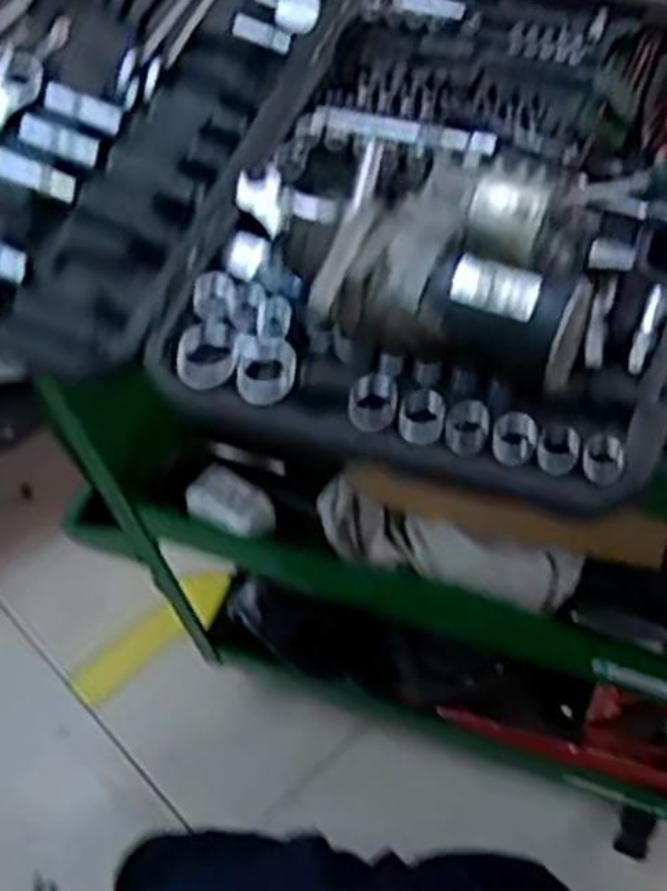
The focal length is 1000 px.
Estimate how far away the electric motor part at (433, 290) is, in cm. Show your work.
Opposite edges: (323, 227), (592, 296)
Actual size ~ 17.6 cm
Apparent size = sqrt((592 - 323)**2 + (296 - 227)**2) = 278 px
Depth = focal length * actual size / apparent size = 1000 * 17.6 / 278 = 63.3 cm
